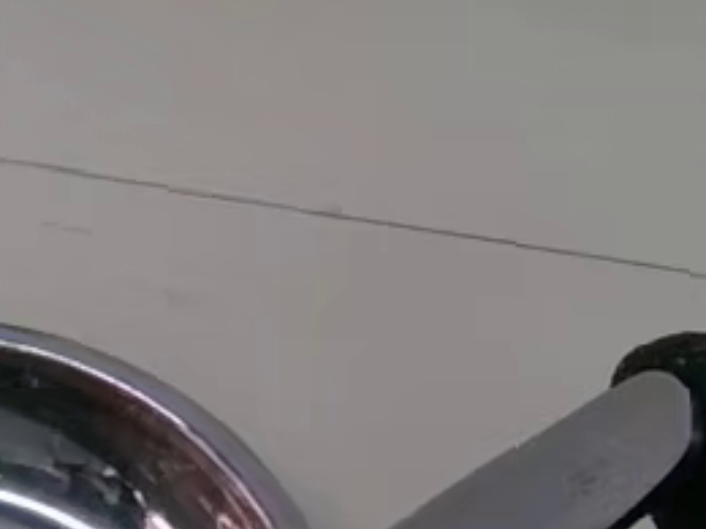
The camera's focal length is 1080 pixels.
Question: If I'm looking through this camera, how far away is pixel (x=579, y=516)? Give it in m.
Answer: 0.093

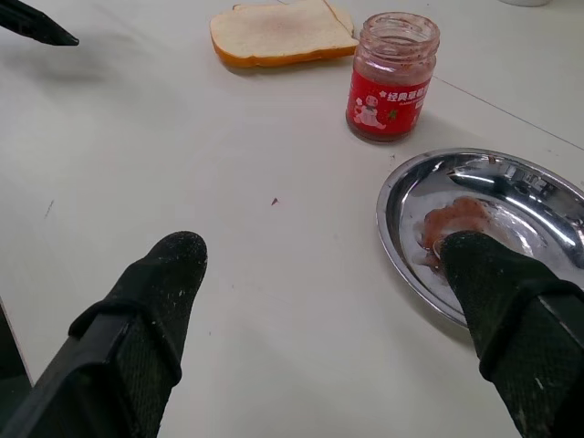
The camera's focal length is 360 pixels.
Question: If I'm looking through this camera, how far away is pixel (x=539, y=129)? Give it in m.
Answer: 0.305

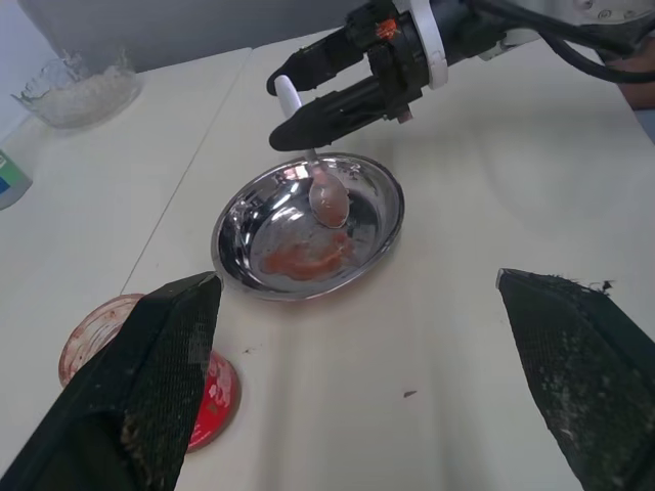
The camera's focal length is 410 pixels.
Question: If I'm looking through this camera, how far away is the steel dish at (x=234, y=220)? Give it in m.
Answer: 0.307

